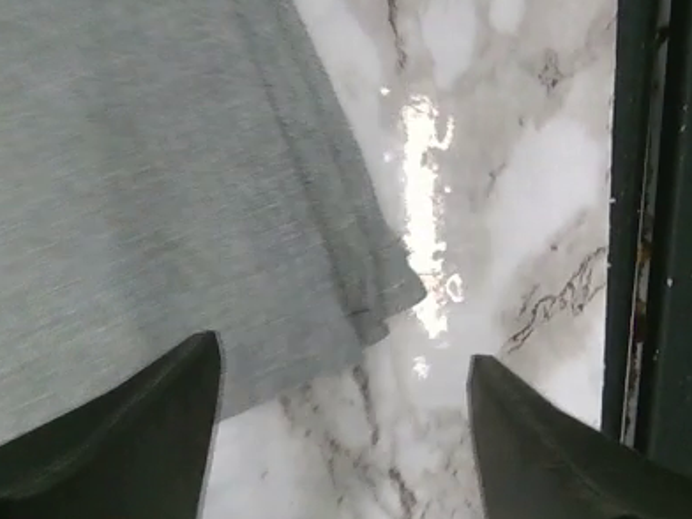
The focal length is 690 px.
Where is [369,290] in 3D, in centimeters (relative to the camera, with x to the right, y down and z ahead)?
(0.7, 0.9, 19.8)

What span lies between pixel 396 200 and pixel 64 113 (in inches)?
3.44

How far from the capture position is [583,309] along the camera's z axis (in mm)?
211

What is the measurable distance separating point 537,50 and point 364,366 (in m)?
0.101

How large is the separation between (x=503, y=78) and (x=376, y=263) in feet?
0.201

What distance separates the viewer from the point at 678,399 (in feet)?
0.741

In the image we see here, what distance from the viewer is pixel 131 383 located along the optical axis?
122 mm

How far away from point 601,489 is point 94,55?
149 mm

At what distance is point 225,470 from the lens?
8.19 inches

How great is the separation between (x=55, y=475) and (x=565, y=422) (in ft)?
0.229

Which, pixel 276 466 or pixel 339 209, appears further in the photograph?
pixel 276 466

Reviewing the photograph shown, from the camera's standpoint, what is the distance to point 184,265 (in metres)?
0.187

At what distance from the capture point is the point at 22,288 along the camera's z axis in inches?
7.12

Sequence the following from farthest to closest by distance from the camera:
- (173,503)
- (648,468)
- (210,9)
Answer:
(210,9), (173,503), (648,468)

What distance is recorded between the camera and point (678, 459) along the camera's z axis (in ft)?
0.764

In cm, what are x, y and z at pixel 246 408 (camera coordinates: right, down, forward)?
(-2.9, 4.4, 20.3)

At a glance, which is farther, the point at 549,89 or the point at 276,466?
the point at 276,466

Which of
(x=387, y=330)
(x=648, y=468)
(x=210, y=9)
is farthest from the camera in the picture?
(x=387, y=330)

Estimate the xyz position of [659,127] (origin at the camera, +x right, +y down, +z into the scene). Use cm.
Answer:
(9.1, -3.8, 19.9)

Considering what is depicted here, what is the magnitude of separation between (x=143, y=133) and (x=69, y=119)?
0.018 meters

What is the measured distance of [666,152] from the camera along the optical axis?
0.662 feet

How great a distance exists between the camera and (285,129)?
18.1cm
